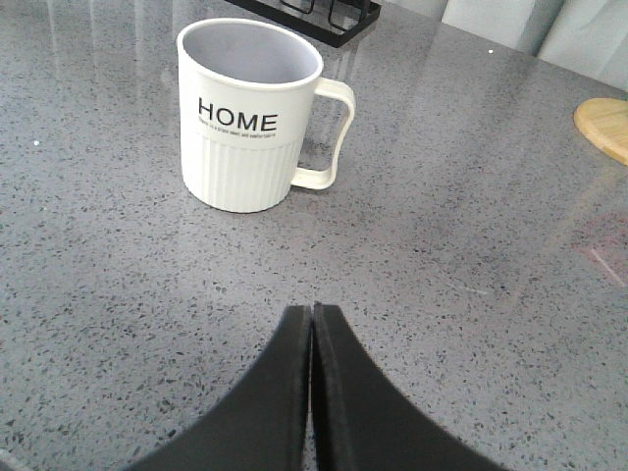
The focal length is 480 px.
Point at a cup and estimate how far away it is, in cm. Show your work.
Pixel: (249, 74)
Endpoints: (263, 22), (271, 206)
Size in pixels = sqrt((271 - 263)^2 + (206 - 22)^2) = 184 px
Actual size ≈ 11.6 cm
Distance = focal length * actual size / size in pixels = 480 * 11.6 / 184 = 30.3 cm
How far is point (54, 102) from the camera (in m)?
0.361
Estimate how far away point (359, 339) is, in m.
0.267
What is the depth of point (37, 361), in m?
0.224
